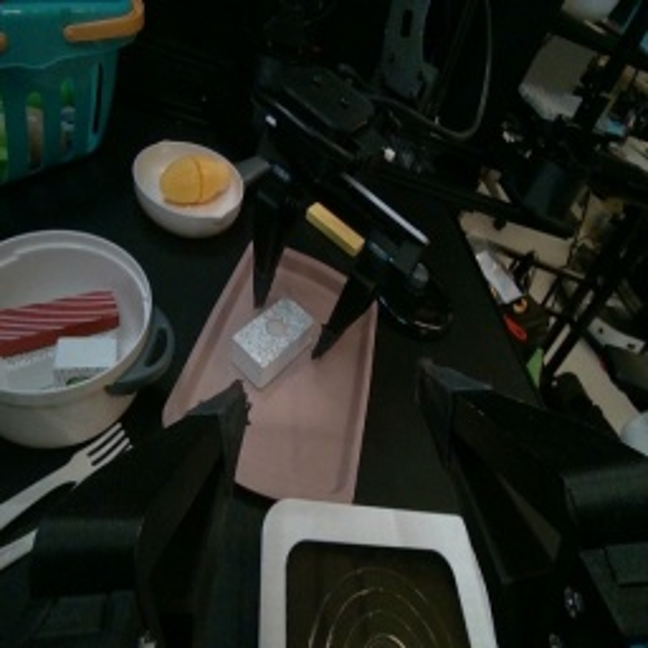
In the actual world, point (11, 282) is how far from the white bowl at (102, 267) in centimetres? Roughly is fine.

6

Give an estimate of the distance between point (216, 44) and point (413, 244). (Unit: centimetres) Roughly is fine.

50

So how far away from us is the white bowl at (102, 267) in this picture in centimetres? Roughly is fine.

32

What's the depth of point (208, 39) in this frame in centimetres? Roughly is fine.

61

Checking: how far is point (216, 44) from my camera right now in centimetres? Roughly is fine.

62

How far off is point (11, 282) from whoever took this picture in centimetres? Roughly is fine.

30

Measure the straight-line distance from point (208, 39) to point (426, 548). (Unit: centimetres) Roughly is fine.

62

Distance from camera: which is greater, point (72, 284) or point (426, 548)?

point (72, 284)

